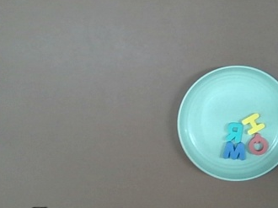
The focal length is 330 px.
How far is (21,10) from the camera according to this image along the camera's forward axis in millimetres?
626

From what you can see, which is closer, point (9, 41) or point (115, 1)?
point (115, 1)

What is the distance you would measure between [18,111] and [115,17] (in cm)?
25.9

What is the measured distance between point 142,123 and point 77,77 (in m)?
0.147

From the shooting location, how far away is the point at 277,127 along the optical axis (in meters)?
0.555

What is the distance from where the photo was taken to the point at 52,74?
2.052 ft

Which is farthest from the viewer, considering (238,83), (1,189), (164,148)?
(1,189)

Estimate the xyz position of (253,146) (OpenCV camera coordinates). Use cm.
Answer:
(20.2, 7.6, 56.2)

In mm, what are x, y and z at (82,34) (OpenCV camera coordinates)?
(-103, -127, 610)

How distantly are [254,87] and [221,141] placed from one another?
0.362ft

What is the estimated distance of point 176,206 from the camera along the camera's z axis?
60.4cm

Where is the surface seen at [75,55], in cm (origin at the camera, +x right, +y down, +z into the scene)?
(-11.6, -9.0, 61.5)

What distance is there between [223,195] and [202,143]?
106 mm

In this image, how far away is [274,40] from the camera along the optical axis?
0.551 meters

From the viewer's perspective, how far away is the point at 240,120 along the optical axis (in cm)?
56.7

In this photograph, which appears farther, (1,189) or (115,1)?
(1,189)

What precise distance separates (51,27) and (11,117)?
0.619 ft

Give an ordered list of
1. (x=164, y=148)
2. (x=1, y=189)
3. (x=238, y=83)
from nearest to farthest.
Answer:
(x=238, y=83), (x=164, y=148), (x=1, y=189)

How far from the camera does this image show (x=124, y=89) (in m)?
0.604

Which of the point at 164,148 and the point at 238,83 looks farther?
the point at 164,148

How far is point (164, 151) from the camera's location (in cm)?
60.0

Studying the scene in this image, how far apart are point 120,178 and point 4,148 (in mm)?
235

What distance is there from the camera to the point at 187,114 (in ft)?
1.889
